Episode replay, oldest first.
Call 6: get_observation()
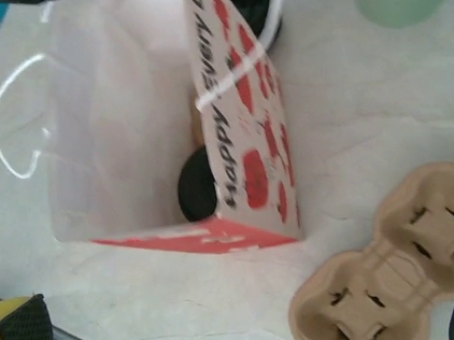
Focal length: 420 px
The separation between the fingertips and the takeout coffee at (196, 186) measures 35.0 centimetres.
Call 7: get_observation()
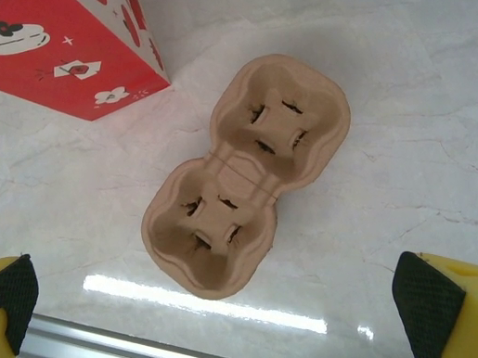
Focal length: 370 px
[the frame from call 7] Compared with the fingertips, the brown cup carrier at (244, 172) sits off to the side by 2.8 centimetres to the right.
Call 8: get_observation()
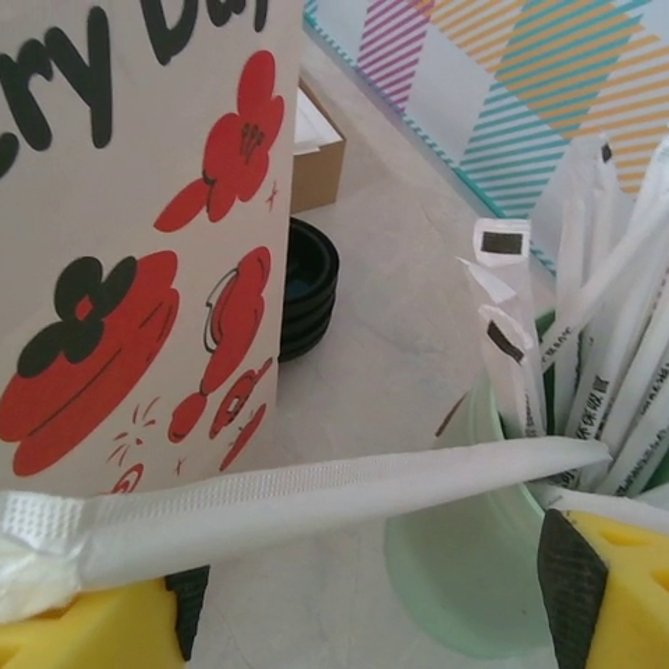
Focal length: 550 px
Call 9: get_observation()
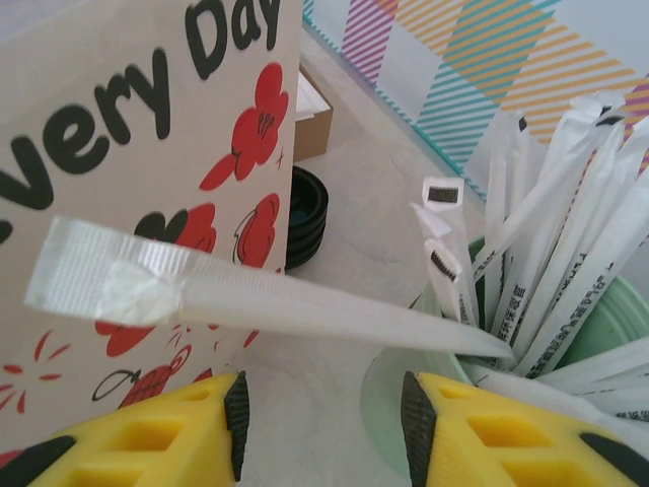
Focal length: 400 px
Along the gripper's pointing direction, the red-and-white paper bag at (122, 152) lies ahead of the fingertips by 2.3 centimetres.
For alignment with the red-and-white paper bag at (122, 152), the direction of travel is left.
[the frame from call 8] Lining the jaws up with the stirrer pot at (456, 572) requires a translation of 3.3 centimetres to the right and 10.2 centimetres down.
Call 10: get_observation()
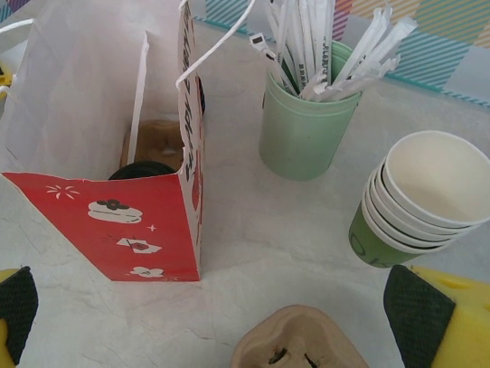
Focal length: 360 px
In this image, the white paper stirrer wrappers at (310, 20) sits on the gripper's right.
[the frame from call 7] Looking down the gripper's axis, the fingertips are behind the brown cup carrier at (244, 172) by 19.3 centimetres.
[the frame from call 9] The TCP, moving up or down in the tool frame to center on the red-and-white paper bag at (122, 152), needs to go 5.1 centimetres up.
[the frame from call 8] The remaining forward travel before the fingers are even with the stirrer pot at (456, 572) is 8.1 centimetres.
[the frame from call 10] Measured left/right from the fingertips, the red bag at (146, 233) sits 5.0 centimetres to the left.
